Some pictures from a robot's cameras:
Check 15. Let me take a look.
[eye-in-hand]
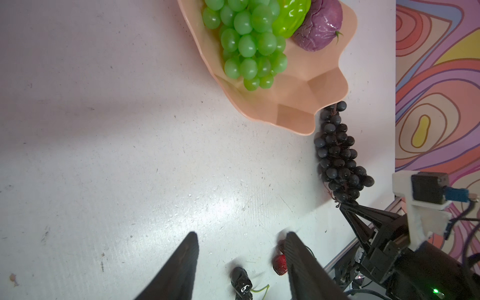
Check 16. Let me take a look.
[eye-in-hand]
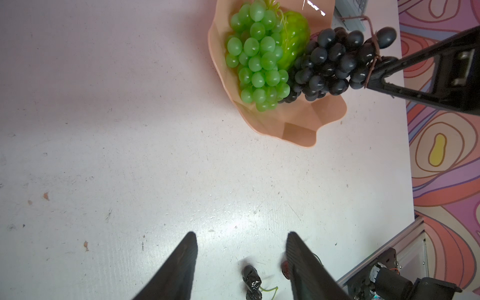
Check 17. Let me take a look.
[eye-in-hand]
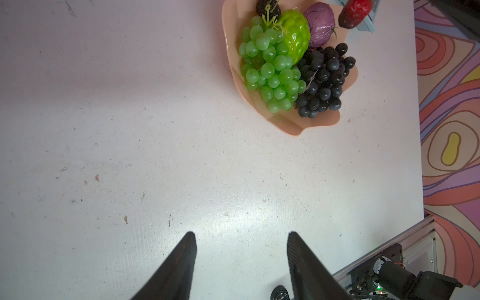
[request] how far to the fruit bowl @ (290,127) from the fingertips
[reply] Roughly 204 mm.
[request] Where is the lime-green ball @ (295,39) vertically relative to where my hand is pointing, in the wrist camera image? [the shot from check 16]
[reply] Up by 109 mm.
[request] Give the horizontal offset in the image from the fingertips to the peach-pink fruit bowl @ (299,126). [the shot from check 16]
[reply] Right by 99 mm.
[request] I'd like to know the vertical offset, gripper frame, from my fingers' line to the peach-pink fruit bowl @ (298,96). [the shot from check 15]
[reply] Up by 41 mm.
